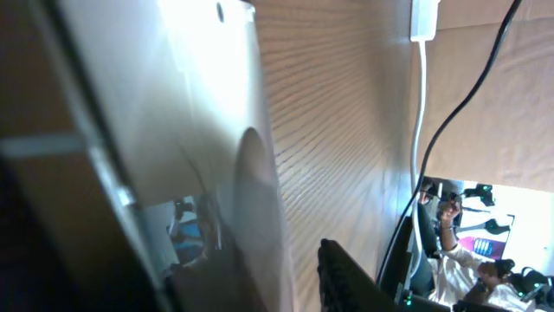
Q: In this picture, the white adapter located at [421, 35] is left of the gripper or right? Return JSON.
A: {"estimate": "right"}
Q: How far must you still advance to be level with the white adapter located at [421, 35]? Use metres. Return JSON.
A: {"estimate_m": 0.322}
